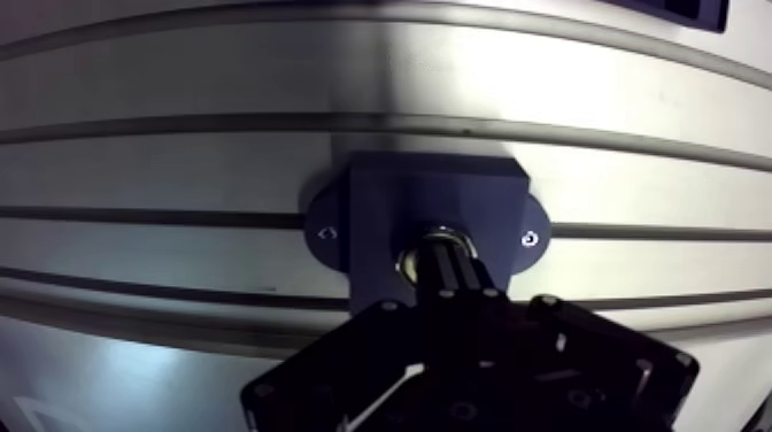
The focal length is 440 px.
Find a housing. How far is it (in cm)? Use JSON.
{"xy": [391, 195], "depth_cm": 17.8}
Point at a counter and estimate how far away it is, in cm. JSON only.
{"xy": [174, 149], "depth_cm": 19.6}
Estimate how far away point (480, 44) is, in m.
0.171
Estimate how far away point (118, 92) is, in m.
0.183
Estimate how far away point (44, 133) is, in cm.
19.5
